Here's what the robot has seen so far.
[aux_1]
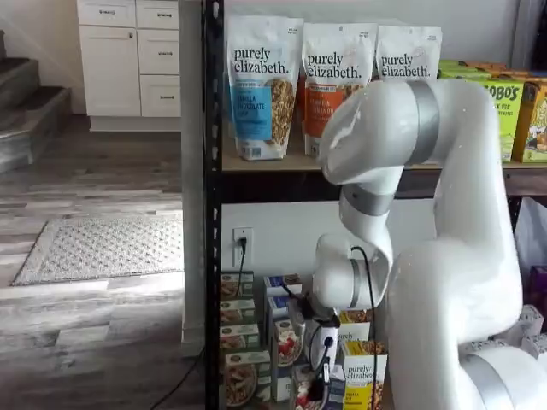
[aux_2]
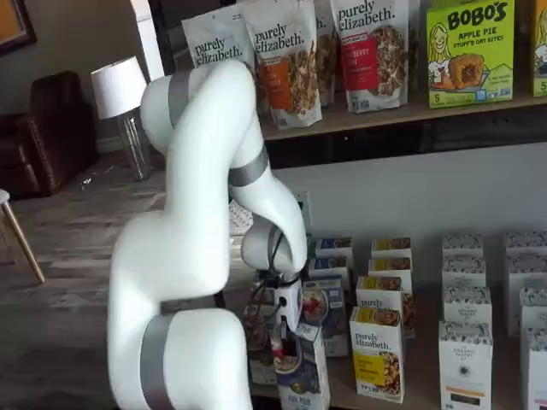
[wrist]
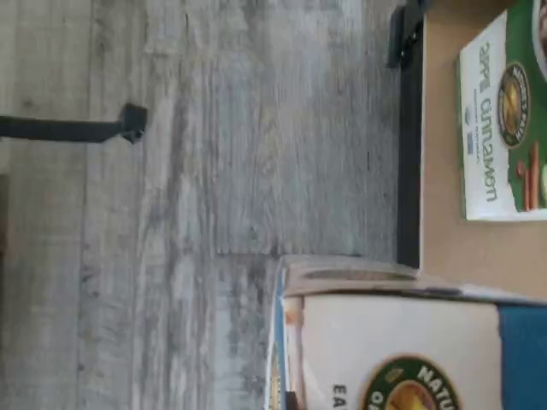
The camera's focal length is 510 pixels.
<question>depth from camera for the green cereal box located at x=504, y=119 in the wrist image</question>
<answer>roughly 31.3 cm</answer>
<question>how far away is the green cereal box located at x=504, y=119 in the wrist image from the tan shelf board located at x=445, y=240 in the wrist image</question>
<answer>roughly 10.4 cm</answer>
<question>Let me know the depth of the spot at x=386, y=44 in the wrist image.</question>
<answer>roughly 47.4 cm</answer>
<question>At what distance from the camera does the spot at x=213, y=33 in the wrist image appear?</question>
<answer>roughly 47.1 cm</answer>
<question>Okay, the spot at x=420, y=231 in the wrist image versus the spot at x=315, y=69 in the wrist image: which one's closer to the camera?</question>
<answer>the spot at x=420, y=231 in the wrist image</answer>
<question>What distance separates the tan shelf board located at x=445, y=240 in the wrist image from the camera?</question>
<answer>roughly 38.2 cm</answer>
